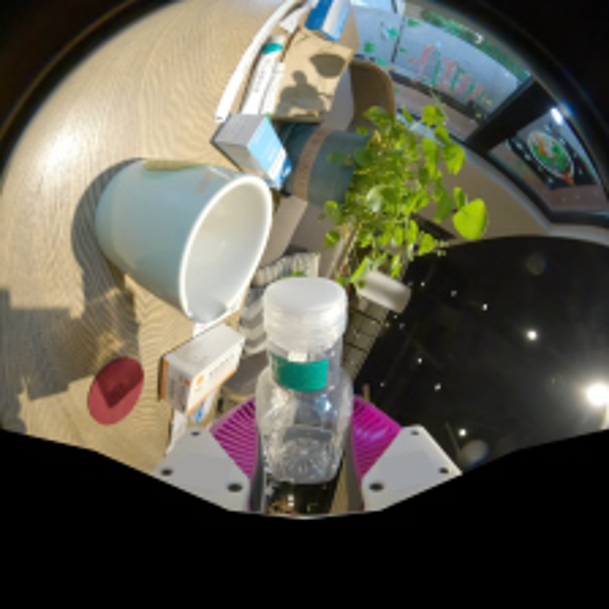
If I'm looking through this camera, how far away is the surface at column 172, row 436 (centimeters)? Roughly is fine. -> approx. 34 centimeters
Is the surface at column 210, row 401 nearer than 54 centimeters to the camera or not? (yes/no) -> yes
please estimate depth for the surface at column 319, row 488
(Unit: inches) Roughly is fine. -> approx. 145 inches
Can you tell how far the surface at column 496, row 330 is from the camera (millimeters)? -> approx. 2385 millimeters
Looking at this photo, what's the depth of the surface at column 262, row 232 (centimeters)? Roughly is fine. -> approx. 15 centimeters
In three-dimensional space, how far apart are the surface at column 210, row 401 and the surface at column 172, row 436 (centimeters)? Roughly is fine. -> approx. 12 centimeters
